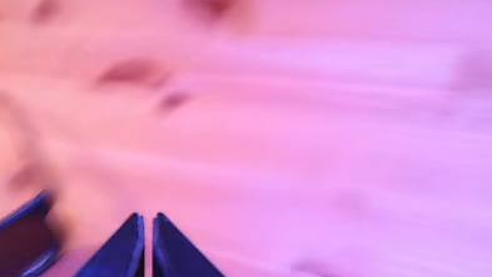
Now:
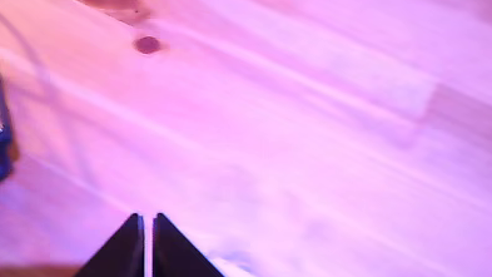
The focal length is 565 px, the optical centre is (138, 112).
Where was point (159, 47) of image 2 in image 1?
[184, 98]
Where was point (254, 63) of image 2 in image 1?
[274, 85]
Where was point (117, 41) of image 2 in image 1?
[146, 105]
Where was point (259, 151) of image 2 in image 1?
[300, 158]
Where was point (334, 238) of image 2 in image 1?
[401, 219]
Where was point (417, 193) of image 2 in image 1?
[475, 153]
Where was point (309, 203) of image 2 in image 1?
[365, 192]
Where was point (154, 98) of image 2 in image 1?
[189, 141]
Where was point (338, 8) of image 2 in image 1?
[340, 18]
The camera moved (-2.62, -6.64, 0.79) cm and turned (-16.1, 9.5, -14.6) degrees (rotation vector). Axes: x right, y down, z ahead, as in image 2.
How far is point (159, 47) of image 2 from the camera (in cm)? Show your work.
Match in image 1: (184, 98)
Lens distortion: small
With the camera's turn undone = (184, 98) rotated by (16.1, -9.5, 14.6) degrees = (114, -64)
Shift in y = -64 - 47 = -111 px
Pixels from centre = -64 - 112 = -176 px
Depth = (focal length * move down - pixels from centre * move ahead) / shift = (565 * (-6.64) - (-176) * 0.79) / (-111) = (-3751.6 - (-139.04)) / (-111) = -3612.56 / (-111) = 32.5 cm
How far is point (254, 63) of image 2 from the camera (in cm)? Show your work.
Match in image 1: (274, 85)
Lens distortion: small
With the camera's turn undone = (274, 85) rotated by (16.1, -9.5, 14.6) degrees = (205, -51)
Shift in y = -51 - 63 = -114 px
Pixels from centre = -51 - 112 = -163 px
Depth = (focal length * move down - pixels from centre * move ahead) / shift = (565 * (-6.64) - (-163) * 0.79) / (-114) = (-3751.6 - (-128.77)) / (-114) = -3622.83 / (-114) = 31.8 cm
